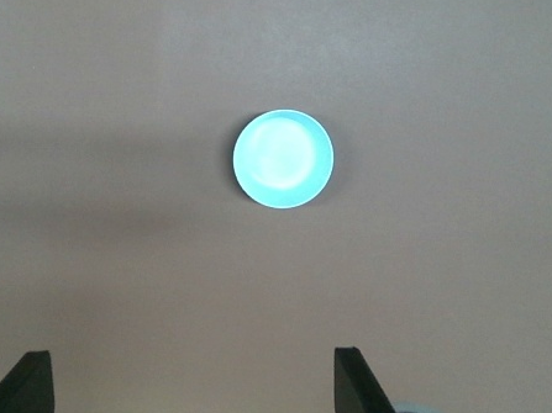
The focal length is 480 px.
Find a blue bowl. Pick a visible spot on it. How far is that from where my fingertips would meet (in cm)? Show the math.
Where the fingertips would meet: pixel (193, 356), depth ≈ 16.4 cm
Blue bowl: pixel (284, 157), depth ≈ 60.4 cm
Forward = object depth - fingertip depth = 60.4 - 16.4 = 44.0 cm
Right of the fingertips ≈ 8.5 cm
Down from the fingertips ≈ -9.3 cm
Distance = sqrt(forward^2 + right^2 + down^2) = sqrt(44.0^2 + 8.5^2 + (-9.3)^2) = 45.8 cm
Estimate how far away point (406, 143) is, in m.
0.608
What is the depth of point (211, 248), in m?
0.640
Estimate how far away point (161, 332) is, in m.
0.665
